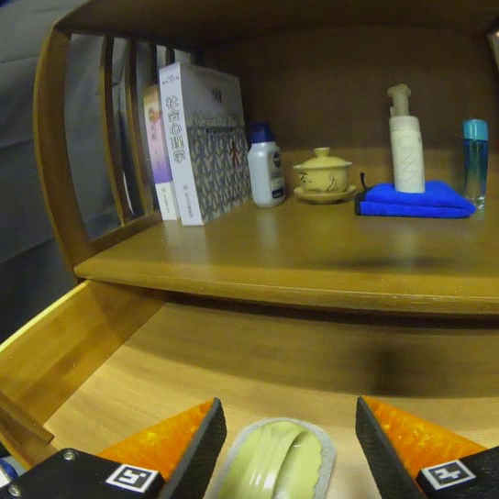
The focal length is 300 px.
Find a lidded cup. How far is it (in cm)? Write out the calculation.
Position in the image: (322, 174)
Endpoints: (296, 170), (350, 169)
Apparent span = √((350 − 296)² + (170 − 169)²) = 54 px
Actual span ≈ 7.2 cm
Distance = focal length × actual span ÷ apparent span = 300 × 7.2 ÷ 54 = 40.0 cm
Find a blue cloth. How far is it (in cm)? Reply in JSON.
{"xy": [417, 201], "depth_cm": 32.4}
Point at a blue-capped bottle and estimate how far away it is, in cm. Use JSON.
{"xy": [475, 161], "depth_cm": 33.1}
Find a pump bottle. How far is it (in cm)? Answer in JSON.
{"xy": [406, 140], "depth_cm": 35.2}
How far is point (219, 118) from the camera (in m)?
0.362
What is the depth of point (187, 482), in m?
0.077
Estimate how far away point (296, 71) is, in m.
0.400
